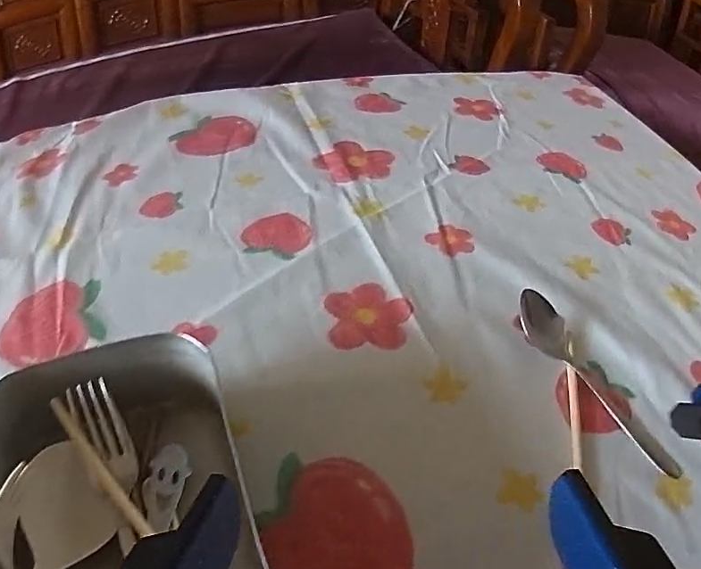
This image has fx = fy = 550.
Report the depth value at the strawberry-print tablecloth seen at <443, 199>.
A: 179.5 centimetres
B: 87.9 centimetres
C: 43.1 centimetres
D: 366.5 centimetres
C
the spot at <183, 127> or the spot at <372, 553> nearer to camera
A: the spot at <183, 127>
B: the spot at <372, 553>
B
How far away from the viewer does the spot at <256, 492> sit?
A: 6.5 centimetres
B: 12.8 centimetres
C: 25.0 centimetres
C
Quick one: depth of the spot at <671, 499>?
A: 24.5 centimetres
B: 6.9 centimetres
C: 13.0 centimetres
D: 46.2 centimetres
A
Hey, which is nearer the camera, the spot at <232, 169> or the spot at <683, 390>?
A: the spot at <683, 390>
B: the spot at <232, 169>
A
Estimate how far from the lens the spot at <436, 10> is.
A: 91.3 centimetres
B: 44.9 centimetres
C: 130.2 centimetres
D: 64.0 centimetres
A
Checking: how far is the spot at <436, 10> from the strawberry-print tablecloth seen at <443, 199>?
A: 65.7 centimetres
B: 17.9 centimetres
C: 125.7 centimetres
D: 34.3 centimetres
A
